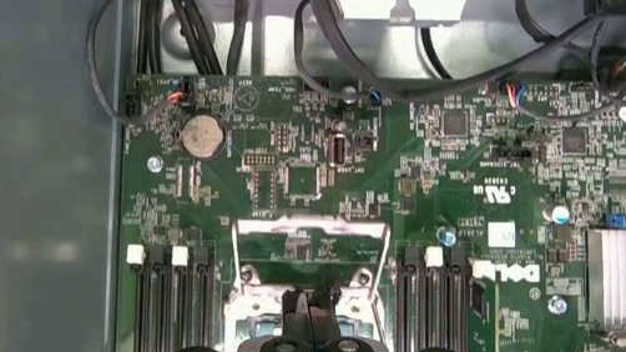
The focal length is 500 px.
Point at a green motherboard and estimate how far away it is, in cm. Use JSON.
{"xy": [450, 212], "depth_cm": 24.1}
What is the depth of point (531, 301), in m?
0.237
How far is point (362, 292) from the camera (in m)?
0.233
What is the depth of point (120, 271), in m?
0.240
